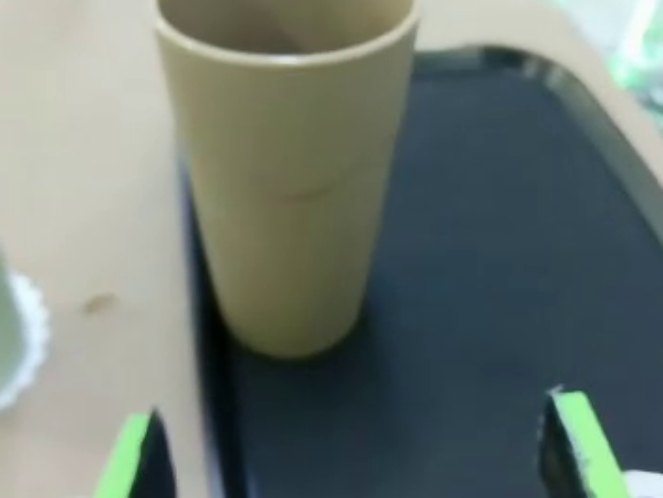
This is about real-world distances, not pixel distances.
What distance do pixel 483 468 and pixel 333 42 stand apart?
0.18m

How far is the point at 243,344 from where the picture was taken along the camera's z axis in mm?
301

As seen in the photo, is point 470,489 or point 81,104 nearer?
point 470,489

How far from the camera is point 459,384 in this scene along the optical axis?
0.947 ft

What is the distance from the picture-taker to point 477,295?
320mm

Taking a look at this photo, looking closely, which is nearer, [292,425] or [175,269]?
[292,425]

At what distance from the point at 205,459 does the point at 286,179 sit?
0.413 feet

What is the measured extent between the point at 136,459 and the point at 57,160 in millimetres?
311

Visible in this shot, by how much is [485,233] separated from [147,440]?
10.17 inches

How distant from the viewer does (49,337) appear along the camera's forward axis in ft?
0.98

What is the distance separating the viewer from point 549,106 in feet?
1.38

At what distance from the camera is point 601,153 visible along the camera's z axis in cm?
39.2

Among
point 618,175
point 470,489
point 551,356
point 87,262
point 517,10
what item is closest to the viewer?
point 470,489

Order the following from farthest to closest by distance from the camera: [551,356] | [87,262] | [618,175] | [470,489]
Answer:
[618,175], [87,262], [551,356], [470,489]

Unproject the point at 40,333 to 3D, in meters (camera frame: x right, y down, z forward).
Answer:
(-0.136, 0.041, 0.301)

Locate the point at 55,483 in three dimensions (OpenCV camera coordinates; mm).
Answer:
(-111, 97, 253)

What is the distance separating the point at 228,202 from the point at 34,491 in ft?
0.48

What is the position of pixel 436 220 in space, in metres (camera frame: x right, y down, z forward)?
(0.054, -0.014, 0.352)

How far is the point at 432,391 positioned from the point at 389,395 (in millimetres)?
19

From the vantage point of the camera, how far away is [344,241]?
0.798 ft

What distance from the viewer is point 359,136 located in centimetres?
20.5

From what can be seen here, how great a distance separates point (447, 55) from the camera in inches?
17.43

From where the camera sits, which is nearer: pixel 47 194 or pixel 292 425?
pixel 292 425
